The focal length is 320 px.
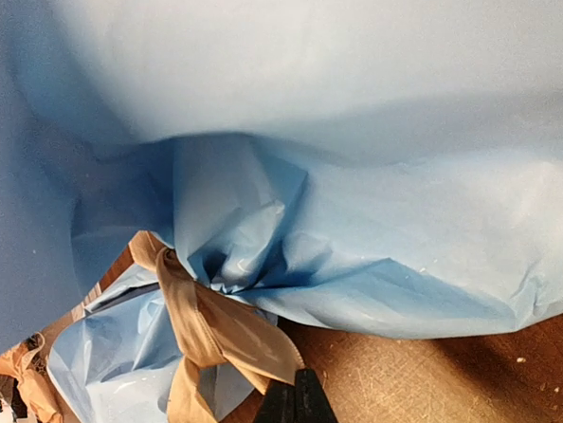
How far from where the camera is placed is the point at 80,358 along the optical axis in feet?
0.49

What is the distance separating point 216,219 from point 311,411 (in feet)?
0.22

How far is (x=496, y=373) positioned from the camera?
0.10 meters

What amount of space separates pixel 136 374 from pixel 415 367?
0.414ft

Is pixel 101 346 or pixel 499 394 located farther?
pixel 101 346

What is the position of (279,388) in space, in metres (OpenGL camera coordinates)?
(-0.001, -0.047, -0.078)

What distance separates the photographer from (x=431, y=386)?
0.369ft

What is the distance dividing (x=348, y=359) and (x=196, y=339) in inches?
3.05

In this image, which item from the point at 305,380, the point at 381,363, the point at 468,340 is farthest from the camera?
the point at 381,363

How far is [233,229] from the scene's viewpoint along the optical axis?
108 millimetres

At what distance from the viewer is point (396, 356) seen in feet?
0.41

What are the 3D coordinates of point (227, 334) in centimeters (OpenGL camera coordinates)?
(-1.8, -4.0, -10.0)

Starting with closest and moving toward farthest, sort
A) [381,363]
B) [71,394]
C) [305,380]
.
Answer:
[305,380]
[381,363]
[71,394]

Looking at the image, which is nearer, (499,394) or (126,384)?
(499,394)

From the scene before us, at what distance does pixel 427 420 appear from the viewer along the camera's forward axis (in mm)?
109

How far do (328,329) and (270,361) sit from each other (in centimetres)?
6.4

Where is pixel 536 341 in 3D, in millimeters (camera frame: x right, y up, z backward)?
(97, -50, -89)

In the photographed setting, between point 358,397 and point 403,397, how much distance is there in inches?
0.89

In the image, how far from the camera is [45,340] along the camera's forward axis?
0.58m

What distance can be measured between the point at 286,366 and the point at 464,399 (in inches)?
3.16

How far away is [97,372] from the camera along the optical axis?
5.52 inches

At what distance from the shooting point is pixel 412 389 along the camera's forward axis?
4.61 inches

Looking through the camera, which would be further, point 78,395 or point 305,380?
point 78,395
